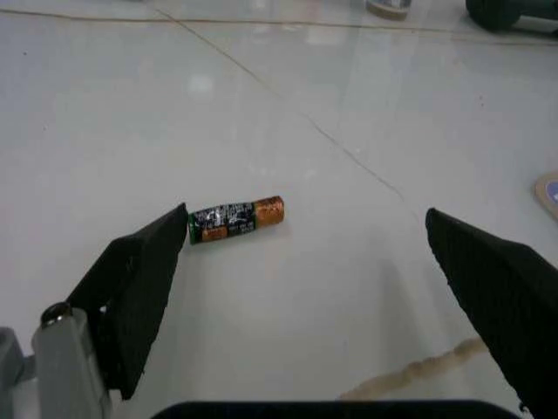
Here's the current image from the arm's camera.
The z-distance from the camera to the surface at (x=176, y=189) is 0.13 m.
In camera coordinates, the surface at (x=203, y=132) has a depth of 0.16 m.
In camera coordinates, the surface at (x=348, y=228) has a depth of 0.13 m.
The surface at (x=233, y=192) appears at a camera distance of 0.14 m.
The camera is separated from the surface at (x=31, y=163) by 0.13 m.
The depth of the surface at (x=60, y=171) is 0.13 m.
